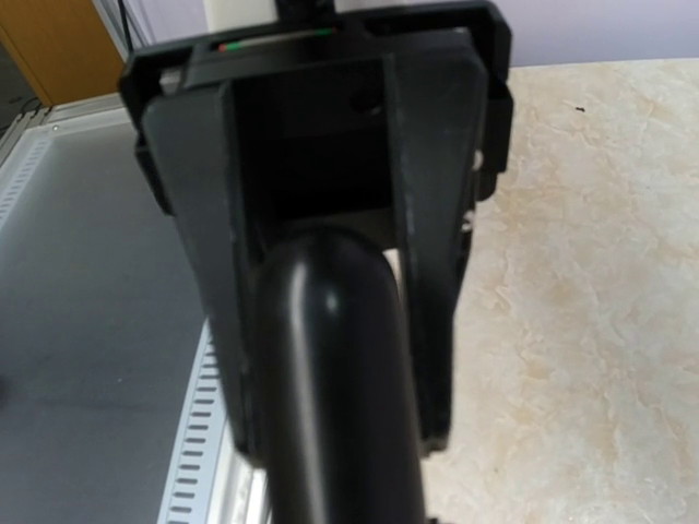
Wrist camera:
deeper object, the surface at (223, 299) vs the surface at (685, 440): The surface at (685, 440).
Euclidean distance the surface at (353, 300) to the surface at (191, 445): 0.378 metres.
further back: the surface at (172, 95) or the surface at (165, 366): The surface at (165, 366).
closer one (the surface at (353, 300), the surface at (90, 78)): The surface at (353, 300).
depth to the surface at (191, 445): 0.409 metres.
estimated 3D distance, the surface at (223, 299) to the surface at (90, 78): 1.496 metres.
